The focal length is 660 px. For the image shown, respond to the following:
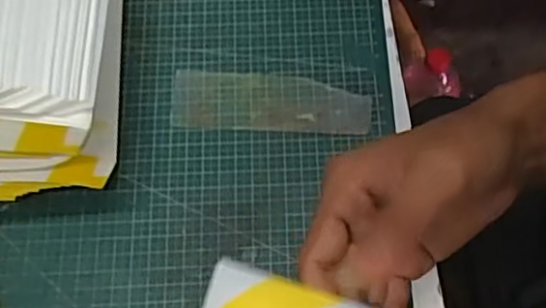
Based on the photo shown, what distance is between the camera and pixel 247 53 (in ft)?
1.469

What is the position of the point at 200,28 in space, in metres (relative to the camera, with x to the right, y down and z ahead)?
(-0.047, -0.082, 0.461)

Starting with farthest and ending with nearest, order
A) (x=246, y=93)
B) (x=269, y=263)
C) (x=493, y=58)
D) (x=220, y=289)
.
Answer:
1. (x=493, y=58)
2. (x=246, y=93)
3. (x=269, y=263)
4. (x=220, y=289)

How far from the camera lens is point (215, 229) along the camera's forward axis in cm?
38.8

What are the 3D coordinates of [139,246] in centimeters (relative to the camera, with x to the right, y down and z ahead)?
(-7.7, 5.4, 38.8)

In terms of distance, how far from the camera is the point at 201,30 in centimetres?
46.0

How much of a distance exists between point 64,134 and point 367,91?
0.187 meters

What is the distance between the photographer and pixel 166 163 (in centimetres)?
41.4

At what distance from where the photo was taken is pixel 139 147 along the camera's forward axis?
41.9cm

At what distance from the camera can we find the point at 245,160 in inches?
16.11

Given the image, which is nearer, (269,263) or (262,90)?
(269,263)

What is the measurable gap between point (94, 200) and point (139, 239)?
3.7cm

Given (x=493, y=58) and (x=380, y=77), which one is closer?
(x=380, y=77)

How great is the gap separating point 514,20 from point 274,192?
1.037 metres

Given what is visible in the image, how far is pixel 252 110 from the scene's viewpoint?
0.426 metres

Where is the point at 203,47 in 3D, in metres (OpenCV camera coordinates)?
(-0.044, -0.068, 0.453)

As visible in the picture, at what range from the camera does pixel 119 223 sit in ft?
1.297

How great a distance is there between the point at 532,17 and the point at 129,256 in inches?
43.67

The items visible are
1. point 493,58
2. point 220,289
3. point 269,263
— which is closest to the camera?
point 220,289

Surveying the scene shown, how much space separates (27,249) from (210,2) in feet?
0.663

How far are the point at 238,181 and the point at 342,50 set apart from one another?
11.6cm

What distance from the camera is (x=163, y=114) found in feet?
1.408

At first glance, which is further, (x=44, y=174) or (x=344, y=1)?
(x=344, y=1)
